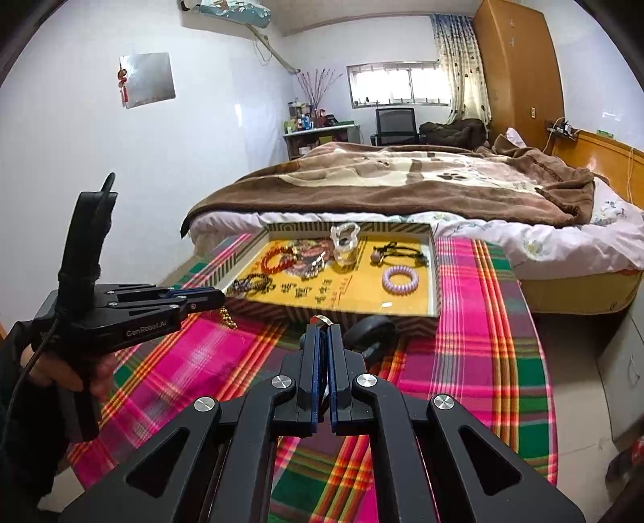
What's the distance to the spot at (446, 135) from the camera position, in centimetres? 186.3
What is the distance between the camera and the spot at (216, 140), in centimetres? 158.8
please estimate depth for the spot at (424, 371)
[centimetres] 21.4
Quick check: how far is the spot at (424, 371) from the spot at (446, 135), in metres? 2.408
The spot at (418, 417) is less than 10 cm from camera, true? yes
